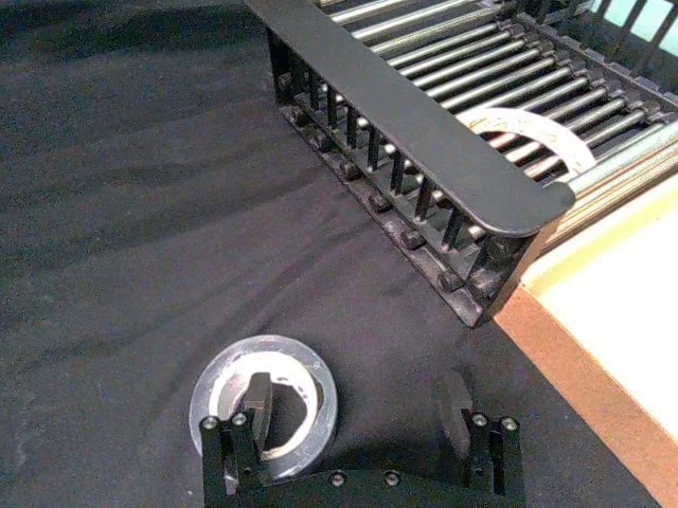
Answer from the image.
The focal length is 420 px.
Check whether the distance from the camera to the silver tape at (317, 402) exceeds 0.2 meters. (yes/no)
no

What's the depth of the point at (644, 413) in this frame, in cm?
Close to 15.3 centimeters.

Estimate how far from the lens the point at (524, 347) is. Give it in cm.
Around 19.8 centimeters.

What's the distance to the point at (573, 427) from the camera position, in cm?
Roughly 17.9 centimeters from the viewpoint.

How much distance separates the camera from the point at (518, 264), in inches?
The depth is 6.3 inches.

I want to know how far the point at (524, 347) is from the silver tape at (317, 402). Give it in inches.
Close to 4.1 inches.

